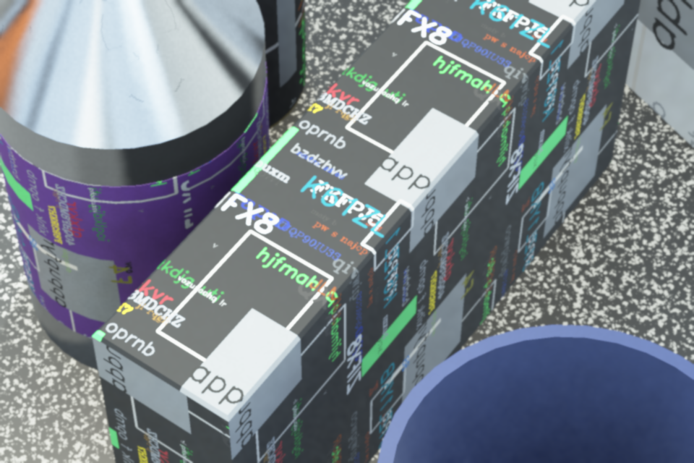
From where the camera is, is the surface at (43, 302) the more distant one compared to the surface at (648, 455)? Write 1 for yes and 0 for no.
1

Identify the one closer to the camera: the surface at (653, 91) or the surface at (243, 310). Reply in plain English.
I'd say the surface at (243, 310).

Tell me how far into the scene the surface at (69, 178) sits, measured from the camera. Reply in plain English.
That's 43.5cm.

Let me know the depth of the surface at (480, 462). Reply in plain English.
41.5cm.

Can you estimate how far the surface at (43, 302) is from the surface at (369, 414)? Reply in plain English.
About 9.2cm.

Find the distance between the surface at (653, 91) and the surface at (243, 310). Reply in plain English.
Just about 19.3cm.

At what distance from the camera does the surface at (369, 414) appear? Reply in plain English.
Its depth is about 46.4cm.

Estimate how far the surface at (648, 455) lies from the surface at (69, 178) in the physical scene. Reply in plain English.
Looks like 14.4cm.

